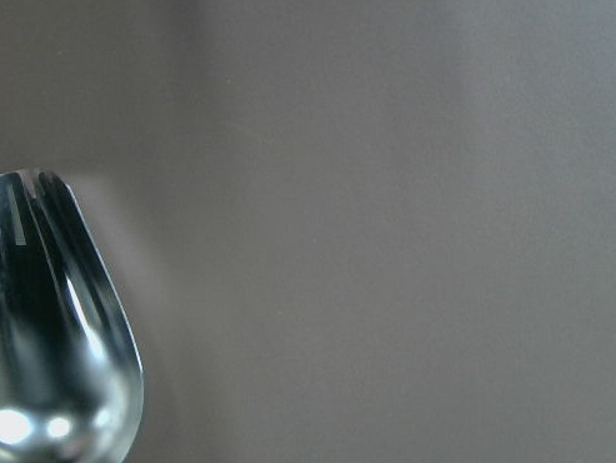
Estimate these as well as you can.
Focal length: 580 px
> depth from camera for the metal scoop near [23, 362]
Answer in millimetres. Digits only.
259
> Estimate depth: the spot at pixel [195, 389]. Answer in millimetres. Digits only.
292
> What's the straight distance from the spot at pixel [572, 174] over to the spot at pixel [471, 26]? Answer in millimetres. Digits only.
87
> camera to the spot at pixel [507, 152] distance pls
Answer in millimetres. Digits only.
281
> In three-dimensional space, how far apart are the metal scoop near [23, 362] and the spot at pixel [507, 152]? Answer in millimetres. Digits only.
246
